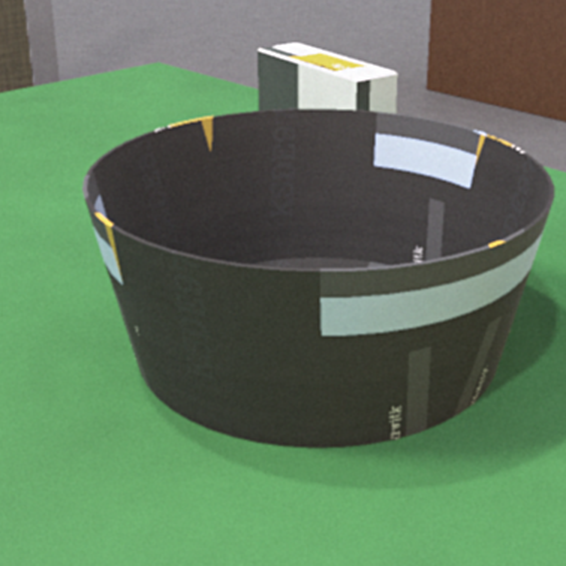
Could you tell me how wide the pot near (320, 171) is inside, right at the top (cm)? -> About 12.7 centimetres.
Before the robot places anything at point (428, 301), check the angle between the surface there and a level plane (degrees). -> About 79°.
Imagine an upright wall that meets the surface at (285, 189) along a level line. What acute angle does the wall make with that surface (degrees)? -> About 11°.
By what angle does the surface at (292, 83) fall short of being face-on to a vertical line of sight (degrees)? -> About 90°.
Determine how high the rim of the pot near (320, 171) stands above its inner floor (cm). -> About 5.1 centimetres.
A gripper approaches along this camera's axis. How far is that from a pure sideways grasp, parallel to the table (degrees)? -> About 26°.
